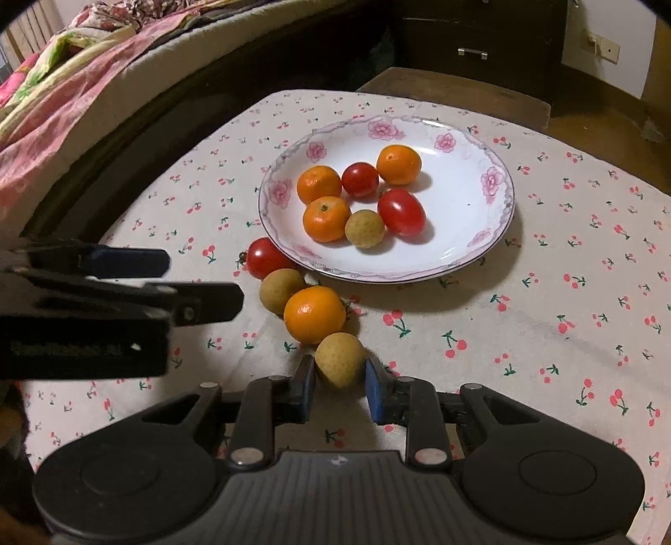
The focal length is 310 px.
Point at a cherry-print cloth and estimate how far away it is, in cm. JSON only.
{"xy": [560, 320], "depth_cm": 16.5}
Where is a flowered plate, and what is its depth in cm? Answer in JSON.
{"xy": [464, 192], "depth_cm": 22.3}
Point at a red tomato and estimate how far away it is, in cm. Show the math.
Position in the image: (399, 208)
Edge pixels: (384, 223), (419, 202)
Size in the image = sqrt((419 - 384)^2 + (223 - 202)^2) = 41 px
Real size: about 2.8 cm
Distance = focal length * real size / size in the image = 310 * 2.8 / 41 = 21.2 cm
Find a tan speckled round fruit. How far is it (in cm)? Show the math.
Position in the image: (341, 352)
Edge pixels: (333, 386), (346, 333)
Size in the image = sqrt((346 - 333)^2 + (386 - 333)^2) = 55 px
Real size: about 2.7 cm
Distance = focal length * real size / size in the image = 310 * 2.7 / 55 = 15.2 cm
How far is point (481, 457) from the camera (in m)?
0.053
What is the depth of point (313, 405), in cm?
17.0
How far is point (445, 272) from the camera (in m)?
0.160
